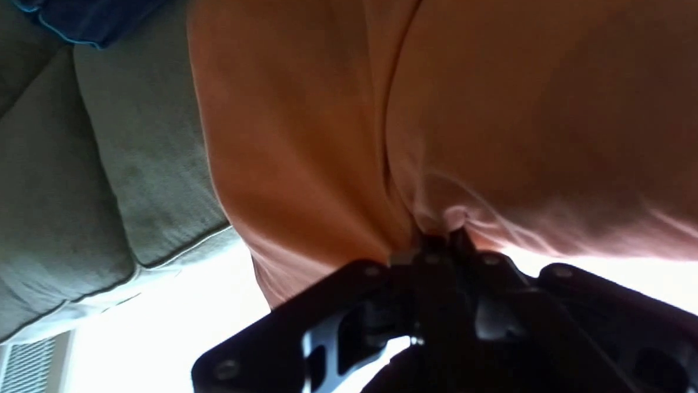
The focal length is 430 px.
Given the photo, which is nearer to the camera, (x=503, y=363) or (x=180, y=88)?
(x=503, y=363)

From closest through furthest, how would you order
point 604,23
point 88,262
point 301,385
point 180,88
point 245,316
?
point 301,385 → point 604,23 → point 180,88 → point 88,262 → point 245,316

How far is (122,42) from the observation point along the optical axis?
1.889ft

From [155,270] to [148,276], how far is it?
33 mm

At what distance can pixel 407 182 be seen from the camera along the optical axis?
15.8 centimetres

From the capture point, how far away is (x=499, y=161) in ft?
0.472

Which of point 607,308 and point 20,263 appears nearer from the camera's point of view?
point 607,308

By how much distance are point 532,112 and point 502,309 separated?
0.240ft

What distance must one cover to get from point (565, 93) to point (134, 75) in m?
0.550

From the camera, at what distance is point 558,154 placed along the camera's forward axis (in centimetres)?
14.0

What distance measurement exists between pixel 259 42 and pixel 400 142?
3.16 inches

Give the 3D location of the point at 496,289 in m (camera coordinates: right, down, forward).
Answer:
(0.038, 0.024, 0.109)

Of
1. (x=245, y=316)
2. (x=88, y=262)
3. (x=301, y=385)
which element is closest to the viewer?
(x=301, y=385)

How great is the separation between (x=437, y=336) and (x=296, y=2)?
0.504 feet

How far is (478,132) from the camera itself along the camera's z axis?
0.480ft

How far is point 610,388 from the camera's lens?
0.232 ft

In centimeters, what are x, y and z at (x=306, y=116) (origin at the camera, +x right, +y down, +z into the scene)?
(-1.8, -3.4, 18.2)

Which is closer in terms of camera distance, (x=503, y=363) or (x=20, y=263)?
(x=503, y=363)

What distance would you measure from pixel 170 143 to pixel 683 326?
529 millimetres

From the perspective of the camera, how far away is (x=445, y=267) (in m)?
0.122

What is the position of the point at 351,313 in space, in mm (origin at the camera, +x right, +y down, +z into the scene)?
(1, 29, 108)

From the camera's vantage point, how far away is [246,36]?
19.0cm

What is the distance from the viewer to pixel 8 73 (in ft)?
2.859
